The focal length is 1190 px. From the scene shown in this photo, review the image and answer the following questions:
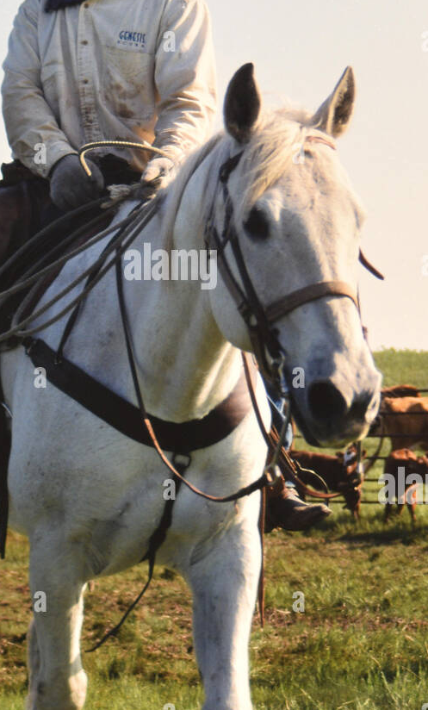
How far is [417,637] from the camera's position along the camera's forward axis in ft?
26.4

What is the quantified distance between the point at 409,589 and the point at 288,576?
1.40 meters

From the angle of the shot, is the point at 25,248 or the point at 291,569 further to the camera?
the point at 291,569

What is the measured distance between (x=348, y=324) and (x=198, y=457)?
3.58 feet

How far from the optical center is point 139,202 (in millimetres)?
4345

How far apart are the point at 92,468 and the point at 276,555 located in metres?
10.00

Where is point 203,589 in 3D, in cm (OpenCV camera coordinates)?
(-3, 78, 399)

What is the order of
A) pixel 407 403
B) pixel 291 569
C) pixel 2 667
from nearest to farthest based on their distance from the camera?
1. pixel 2 667
2. pixel 291 569
3. pixel 407 403

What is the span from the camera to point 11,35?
5372 mm

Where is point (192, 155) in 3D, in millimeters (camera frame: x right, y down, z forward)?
(-69, -642, 3811)

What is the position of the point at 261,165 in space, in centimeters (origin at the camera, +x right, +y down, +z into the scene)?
(13, -51, 321)

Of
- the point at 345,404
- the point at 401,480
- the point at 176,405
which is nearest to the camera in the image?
the point at 345,404

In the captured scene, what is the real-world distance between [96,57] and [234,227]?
2022 millimetres

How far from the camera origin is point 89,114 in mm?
5114

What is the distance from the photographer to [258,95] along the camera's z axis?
3.40m

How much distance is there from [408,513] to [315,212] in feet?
48.2

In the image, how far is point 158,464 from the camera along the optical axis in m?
3.90

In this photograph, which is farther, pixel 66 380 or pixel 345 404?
pixel 66 380

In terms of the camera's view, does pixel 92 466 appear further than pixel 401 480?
No

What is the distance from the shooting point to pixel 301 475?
530 cm

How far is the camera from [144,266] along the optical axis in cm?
395

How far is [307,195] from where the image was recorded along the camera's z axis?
3147 millimetres

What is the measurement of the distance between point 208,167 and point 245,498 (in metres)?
1.14
